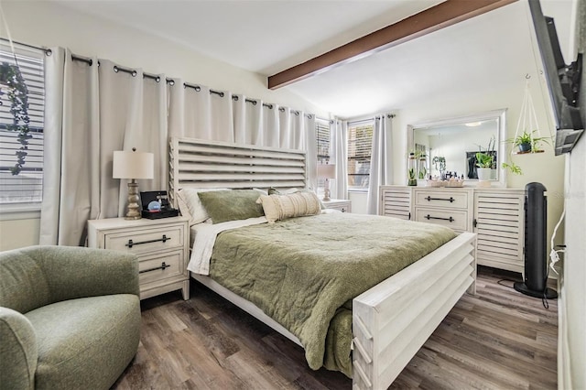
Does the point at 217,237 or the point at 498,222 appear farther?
the point at 498,222

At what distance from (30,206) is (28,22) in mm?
1502

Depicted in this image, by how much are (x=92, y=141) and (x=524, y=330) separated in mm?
3899

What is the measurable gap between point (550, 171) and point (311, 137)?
311 centimetres

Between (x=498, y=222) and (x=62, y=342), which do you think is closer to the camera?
(x=62, y=342)

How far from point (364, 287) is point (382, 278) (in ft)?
0.55

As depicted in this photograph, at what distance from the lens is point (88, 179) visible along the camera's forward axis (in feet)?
8.02

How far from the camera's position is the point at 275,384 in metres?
1.47

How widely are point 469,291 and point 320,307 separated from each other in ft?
6.95

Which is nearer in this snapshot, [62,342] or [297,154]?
[62,342]

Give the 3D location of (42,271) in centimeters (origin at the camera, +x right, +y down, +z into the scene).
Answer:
(-144, 44, 153)

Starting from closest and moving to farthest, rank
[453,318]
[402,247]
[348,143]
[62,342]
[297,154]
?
1. [62,342]
2. [402,247]
3. [453,318]
4. [297,154]
5. [348,143]

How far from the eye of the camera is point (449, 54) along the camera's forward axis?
9.93 feet

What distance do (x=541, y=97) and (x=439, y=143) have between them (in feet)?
3.94

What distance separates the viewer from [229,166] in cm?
344

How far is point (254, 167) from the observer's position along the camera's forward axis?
3.68 m

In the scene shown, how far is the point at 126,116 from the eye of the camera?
8.70 ft

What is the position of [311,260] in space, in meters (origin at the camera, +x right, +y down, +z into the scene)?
(0.11, 0.37, 1.50)

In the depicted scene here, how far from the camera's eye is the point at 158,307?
2.37 m

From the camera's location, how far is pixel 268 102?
3.95 metres

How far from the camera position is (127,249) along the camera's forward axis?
7.11 ft

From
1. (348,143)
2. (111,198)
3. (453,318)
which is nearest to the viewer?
(453,318)

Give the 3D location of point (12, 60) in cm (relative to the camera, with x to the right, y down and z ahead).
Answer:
(-221, -106, 210)
